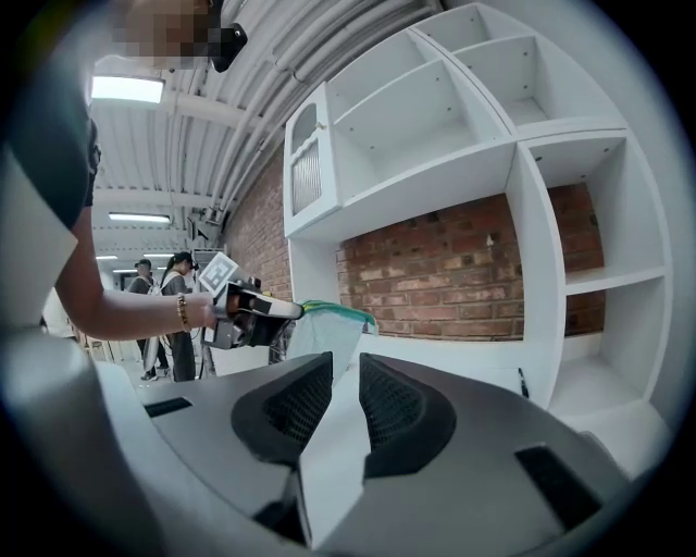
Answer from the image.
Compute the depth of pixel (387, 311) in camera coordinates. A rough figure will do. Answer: 27 inches
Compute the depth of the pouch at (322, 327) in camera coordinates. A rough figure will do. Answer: 11 inches
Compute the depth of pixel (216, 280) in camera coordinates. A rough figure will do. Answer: 9 inches
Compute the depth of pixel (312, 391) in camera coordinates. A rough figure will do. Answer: 3 inches
